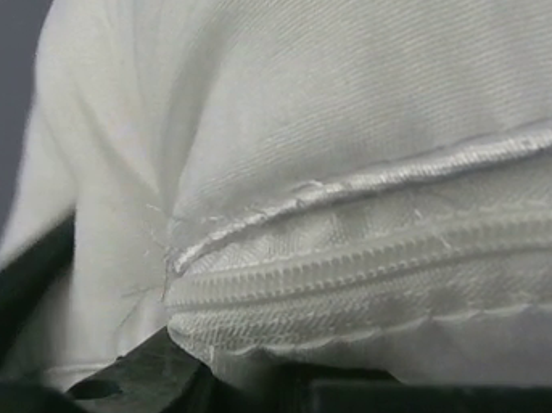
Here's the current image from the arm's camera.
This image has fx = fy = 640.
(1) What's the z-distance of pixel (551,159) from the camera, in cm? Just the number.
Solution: 8.2
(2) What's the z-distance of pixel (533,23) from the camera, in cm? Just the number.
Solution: 8.4
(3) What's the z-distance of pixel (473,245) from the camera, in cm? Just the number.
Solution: 8.6
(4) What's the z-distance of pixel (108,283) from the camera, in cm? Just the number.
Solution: 15.4
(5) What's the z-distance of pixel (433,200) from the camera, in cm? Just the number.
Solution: 8.7
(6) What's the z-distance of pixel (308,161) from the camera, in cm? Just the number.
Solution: 9.2
